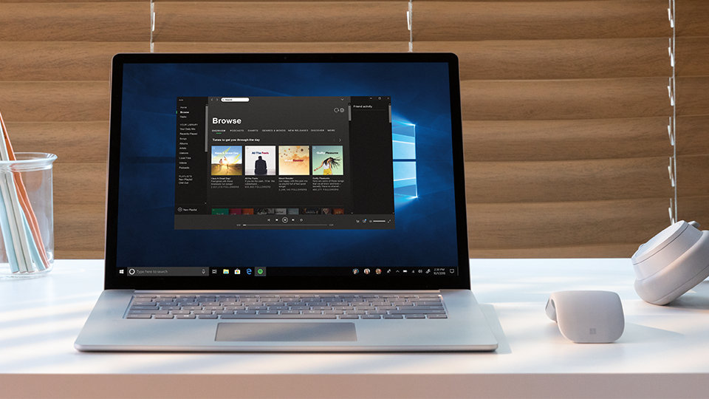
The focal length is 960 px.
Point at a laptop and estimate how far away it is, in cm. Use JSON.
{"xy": [287, 207], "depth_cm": 91.5}
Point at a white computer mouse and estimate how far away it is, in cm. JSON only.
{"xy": [587, 315], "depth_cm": 77.8}
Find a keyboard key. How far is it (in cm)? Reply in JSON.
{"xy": [279, 316], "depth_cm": 82.6}
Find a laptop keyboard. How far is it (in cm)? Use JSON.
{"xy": [286, 307], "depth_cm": 84.4}
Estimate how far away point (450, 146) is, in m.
0.92
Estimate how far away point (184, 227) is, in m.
0.91
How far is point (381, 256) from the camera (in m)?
0.91
